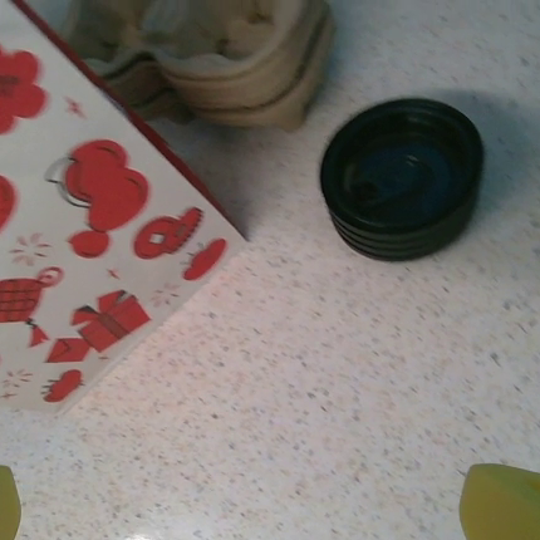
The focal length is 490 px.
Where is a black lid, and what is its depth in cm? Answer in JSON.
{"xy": [402, 166], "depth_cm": 29.5}
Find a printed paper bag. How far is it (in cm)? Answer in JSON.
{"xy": [15, 235], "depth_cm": 26.3}
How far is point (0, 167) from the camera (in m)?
0.231
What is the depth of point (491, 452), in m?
0.269
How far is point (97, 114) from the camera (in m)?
0.236
